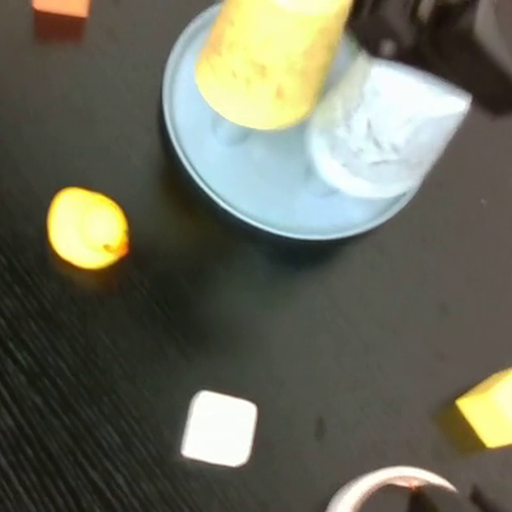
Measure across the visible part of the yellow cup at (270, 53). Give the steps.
Real size: about 7.3 cm
Edge pixels: (211, 31), (326, 74)
Apparent size = sqrt((326 - 211)^2 + (74 - 31)^2) = 123 px
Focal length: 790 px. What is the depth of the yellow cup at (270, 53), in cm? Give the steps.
Distance from the camera = focal length * real size / apparent size = 790 * 7.3 / 123 = 46.9 cm
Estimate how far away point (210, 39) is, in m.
0.480
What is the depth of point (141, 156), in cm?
54.8
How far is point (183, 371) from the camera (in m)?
0.504
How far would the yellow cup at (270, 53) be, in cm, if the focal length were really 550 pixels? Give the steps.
Distance from the camera = focal length * real size / apparent size = 550 * 7.3 / 123 = 32.6 cm
